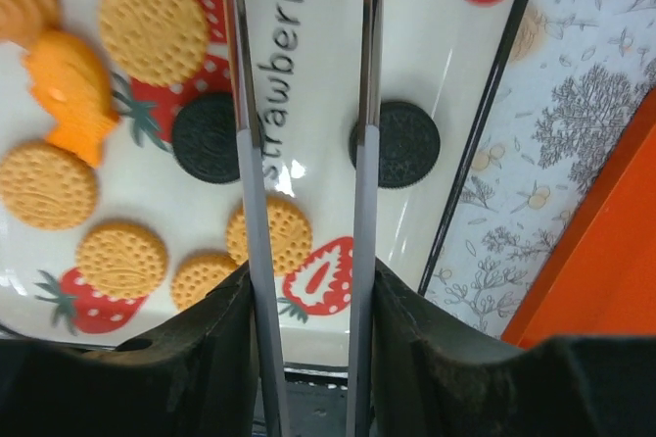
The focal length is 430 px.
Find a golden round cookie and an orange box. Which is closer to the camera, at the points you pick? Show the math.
Golden round cookie: at (153, 19), depth ≈ 18.5 cm
Orange box: at (634, 273), depth ≈ 27.9 cm
Comparison: 18.5 < 27.9
Closer to the camera: golden round cookie
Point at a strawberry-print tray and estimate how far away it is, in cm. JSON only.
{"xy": [446, 11], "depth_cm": 20.0}
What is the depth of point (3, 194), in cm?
21.6
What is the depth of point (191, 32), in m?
0.189
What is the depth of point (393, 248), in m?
0.256
